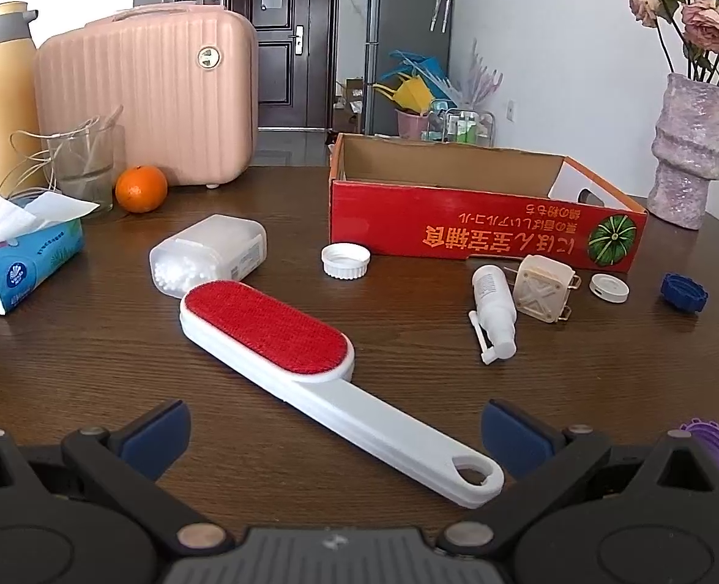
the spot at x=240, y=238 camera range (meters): 0.359
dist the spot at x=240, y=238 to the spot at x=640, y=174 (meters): 1.076
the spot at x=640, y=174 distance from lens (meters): 0.996
